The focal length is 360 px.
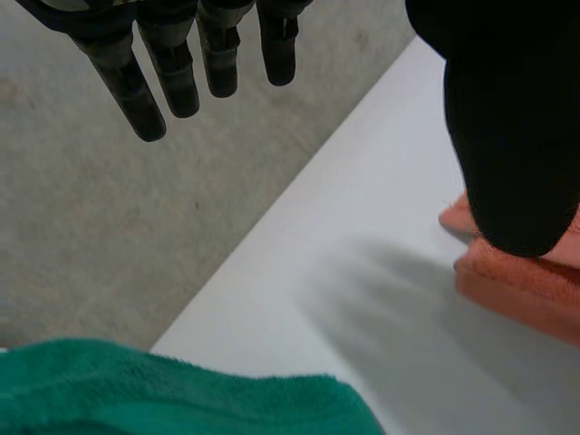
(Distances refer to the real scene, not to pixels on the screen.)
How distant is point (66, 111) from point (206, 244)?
0.967 ft

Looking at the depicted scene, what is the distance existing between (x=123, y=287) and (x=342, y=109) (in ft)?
1.630

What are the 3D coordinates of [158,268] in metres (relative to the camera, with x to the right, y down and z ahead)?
(-0.228, 0.082, 0.608)

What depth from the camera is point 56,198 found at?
21.41 inches

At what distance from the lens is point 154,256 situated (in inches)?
23.73

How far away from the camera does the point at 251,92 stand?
604 mm

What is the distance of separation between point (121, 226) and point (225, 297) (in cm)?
21.1

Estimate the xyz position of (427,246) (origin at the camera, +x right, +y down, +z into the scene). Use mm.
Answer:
(129, 24, 335)

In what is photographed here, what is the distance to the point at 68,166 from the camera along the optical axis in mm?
541

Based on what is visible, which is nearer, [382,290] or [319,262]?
[382,290]

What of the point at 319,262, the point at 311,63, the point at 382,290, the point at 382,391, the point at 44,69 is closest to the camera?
the point at 382,391

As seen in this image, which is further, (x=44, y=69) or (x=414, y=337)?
(x=44, y=69)

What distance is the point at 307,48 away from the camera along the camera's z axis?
2.030 feet

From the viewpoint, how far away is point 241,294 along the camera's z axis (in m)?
0.507

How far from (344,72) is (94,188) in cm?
47.2

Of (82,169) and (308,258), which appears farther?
(82,169)

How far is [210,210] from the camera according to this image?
618mm

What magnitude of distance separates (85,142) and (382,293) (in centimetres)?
48.9

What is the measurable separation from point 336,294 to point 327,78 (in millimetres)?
423

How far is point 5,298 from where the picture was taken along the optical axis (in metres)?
0.547

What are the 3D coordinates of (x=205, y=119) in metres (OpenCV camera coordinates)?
(-0.142, -0.168, 0.589)

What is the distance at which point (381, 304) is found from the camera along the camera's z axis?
0.334m

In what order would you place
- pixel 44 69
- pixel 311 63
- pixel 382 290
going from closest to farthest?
pixel 382 290 → pixel 44 69 → pixel 311 63
